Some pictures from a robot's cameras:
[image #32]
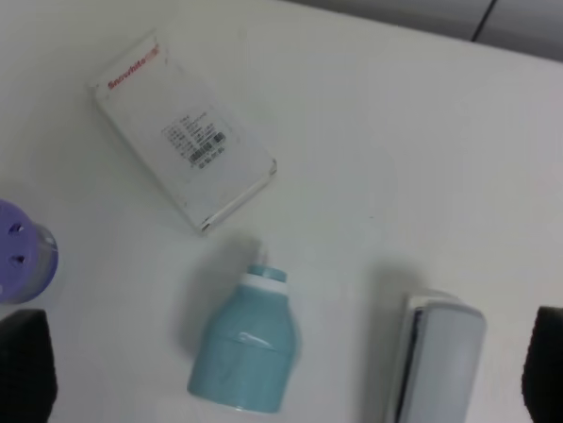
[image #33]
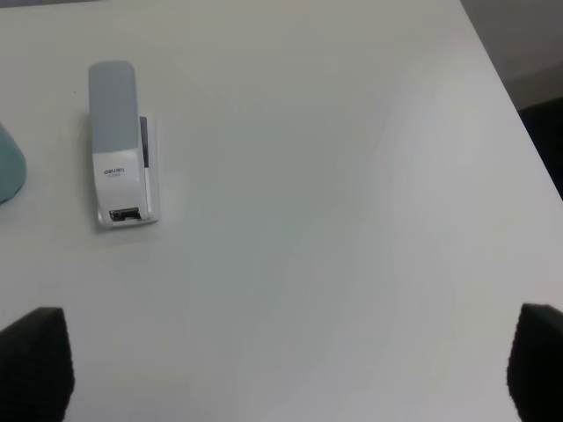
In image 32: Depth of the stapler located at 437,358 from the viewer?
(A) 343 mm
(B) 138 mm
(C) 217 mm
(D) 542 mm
(A)

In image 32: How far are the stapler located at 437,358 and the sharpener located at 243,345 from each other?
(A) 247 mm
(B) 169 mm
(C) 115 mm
(C)

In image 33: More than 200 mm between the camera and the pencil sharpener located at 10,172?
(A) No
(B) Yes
(B)

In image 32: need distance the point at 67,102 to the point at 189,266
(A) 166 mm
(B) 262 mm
(A)

